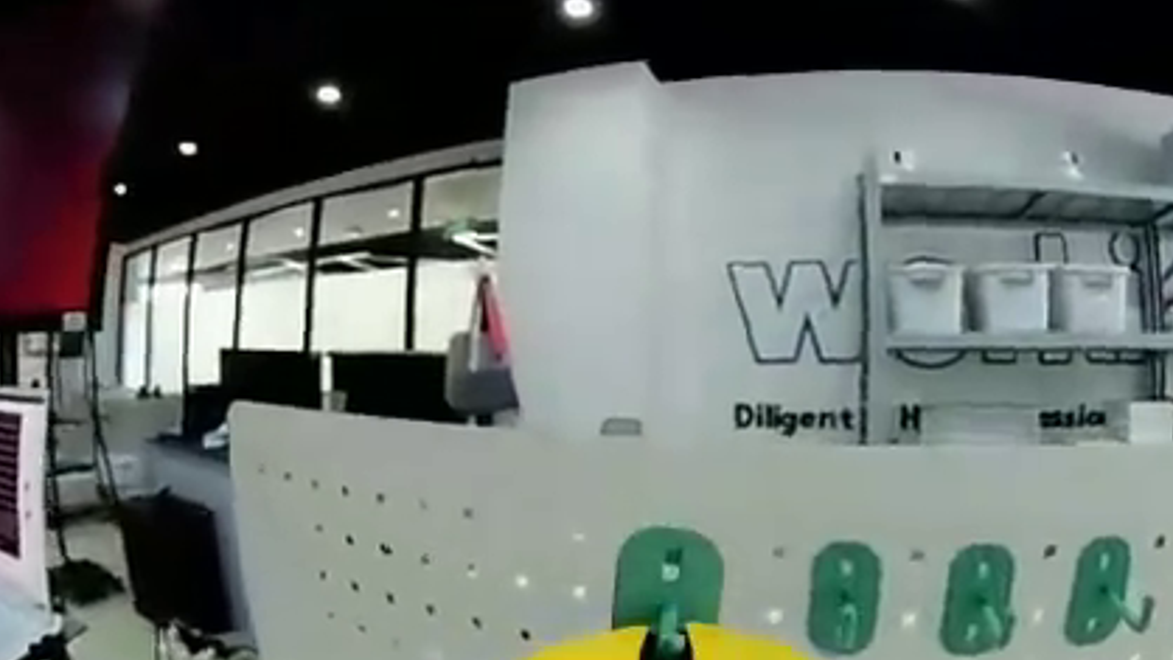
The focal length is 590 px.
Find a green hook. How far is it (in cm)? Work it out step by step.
Pixel: (669, 588)
Edges: (615, 581), (722, 581)
Apparent size = 722 − 615 = 107 px
Actual size ≈ 2.4 cm
Depth = focal length × actual size / apparent size = 590 × 2.4 / 107 = 13.2 cm
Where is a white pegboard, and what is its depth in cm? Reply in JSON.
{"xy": [433, 560], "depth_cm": 24.2}
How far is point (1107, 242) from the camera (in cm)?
219.0
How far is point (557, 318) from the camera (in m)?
2.643
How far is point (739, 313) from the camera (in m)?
2.648
